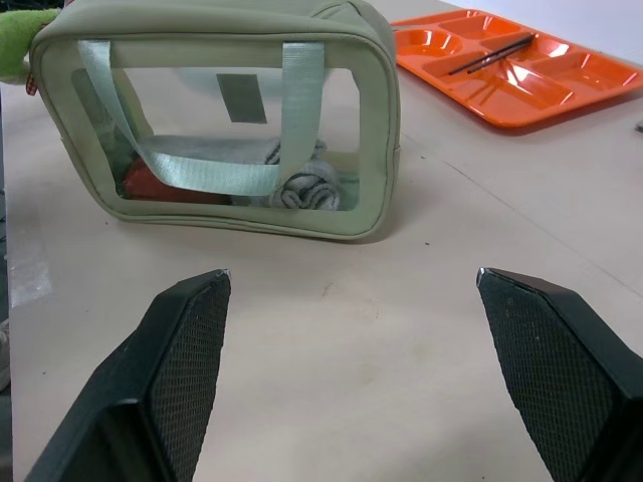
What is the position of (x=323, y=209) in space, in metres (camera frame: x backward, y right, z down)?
(-0.298, 0.005, -0.024)

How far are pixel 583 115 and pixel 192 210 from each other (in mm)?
420

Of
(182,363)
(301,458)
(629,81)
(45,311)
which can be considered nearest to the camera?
(182,363)

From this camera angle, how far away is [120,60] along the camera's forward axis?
24.2 centimetres

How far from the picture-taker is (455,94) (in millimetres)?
445

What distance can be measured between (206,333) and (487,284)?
2.64 inches

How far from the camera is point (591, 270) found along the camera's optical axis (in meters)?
0.28

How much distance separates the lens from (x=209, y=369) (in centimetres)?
8.3

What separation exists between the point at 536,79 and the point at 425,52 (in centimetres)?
17.2

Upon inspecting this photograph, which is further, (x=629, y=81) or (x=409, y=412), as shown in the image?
(x=629, y=81)

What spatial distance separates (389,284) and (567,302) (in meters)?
0.20

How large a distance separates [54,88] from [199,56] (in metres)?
0.11

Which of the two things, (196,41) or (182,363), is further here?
(196,41)

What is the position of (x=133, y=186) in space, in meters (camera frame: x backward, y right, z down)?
(-0.323, -0.150, -0.045)

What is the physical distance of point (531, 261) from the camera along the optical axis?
283 mm

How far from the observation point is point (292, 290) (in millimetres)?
275

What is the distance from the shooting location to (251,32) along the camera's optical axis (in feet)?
0.72

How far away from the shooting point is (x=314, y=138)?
0.25 m

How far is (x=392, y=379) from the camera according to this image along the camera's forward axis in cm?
22.2

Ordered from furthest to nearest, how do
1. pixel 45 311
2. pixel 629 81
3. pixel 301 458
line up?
pixel 629 81, pixel 45 311, pixel 301 458

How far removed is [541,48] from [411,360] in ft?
1.72

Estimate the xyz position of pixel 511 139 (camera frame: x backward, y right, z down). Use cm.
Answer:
(-39.7, 19.7, -10.3)
